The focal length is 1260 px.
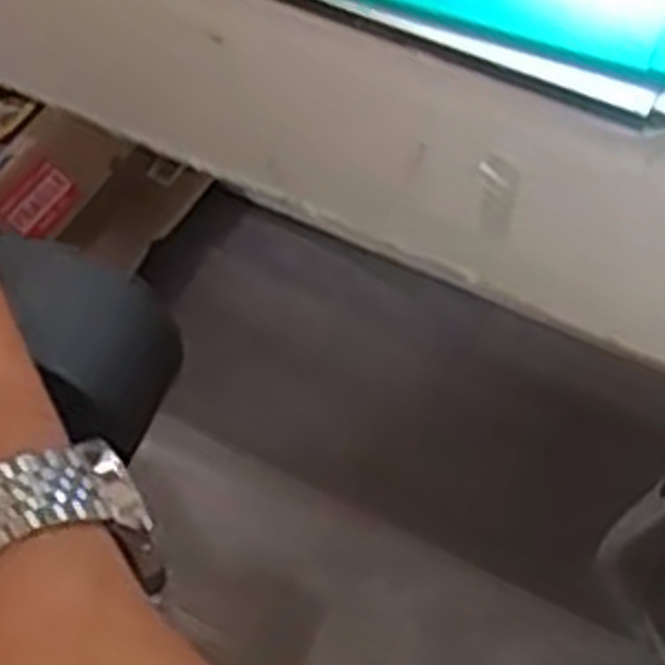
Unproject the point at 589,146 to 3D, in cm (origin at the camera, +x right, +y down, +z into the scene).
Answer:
(8.1, -5.9, 39.1)

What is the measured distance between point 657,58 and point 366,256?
952 mm

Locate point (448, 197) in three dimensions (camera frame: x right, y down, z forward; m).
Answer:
(0.042, -0.049, 0.449)

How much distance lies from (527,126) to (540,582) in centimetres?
74.4

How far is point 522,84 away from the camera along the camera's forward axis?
0.387 meters

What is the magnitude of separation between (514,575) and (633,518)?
586 mm

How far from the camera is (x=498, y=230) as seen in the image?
1.465 feet

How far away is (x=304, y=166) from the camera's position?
47.9 cm

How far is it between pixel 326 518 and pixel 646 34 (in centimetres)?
80.0

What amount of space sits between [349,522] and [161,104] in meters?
0.687

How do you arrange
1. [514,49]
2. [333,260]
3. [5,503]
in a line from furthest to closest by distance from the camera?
[333,260] > [514,49] > [5,503]

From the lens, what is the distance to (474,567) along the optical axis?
111.2 centimetres

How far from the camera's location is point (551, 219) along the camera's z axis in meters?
0.427

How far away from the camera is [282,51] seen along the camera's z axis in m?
0.437

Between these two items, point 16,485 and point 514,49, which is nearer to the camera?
point 16,485

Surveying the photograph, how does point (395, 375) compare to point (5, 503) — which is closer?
point (5, 503)

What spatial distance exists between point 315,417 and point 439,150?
704 millimetres

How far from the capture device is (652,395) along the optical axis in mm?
1170

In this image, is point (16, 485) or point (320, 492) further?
point (320, 492)

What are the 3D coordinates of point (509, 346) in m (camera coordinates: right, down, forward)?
(0.176, 0.013, 1.248)

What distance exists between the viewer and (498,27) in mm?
392

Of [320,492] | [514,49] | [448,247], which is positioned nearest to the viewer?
[514,49]

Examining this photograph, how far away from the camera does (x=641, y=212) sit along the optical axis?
400 millimetres
